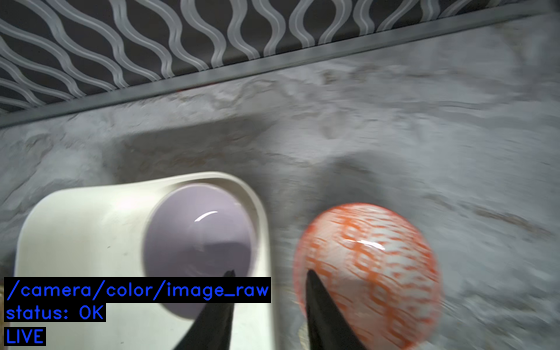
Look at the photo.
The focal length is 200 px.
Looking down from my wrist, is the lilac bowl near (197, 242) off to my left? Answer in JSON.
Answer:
{"estimate": true}
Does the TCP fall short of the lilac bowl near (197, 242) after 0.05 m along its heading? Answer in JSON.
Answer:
{"estimate": true}
